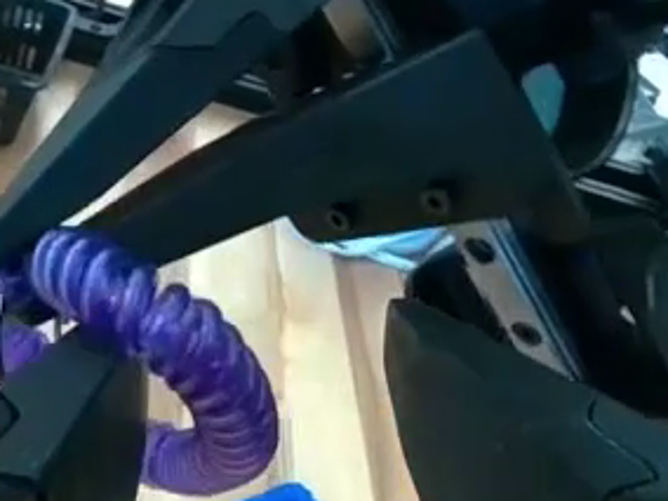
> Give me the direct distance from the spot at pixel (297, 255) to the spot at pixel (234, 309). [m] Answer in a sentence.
The straight-line distance between the spot at pixel (297, 255) and the spot at pixel (234, 309) is 0.072 metres.
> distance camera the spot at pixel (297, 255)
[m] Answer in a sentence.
The spot at pixel (297, 255) appears at a camera distance of 0.458 metres.
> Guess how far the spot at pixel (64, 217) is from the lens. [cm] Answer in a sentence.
The camera is separated from the spot at pixel (64, 217) by 9.4 centimetres.
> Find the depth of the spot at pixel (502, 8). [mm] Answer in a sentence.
The depth of the spot at pixel (502, 8) is 123 millimetres.
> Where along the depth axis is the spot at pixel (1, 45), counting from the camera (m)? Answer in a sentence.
From where the picture was taken, the spot at pixel (1, 45) is about 0.465 metres away.
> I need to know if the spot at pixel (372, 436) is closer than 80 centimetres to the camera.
Yep.
